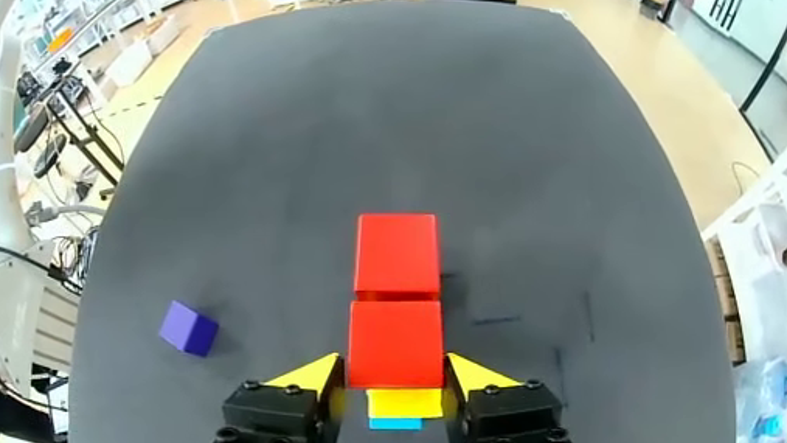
Tell me how wide the red cube at 396,336 is. Reply in plain English.
Answer:
The red cube at 396,336: about 2.8 centimeters.
Determine whether the red cube at 396,336 or the small purple cube at 193,331 is closer to the camera. Reply in plain English.
Answer:
Looks like the red cube.
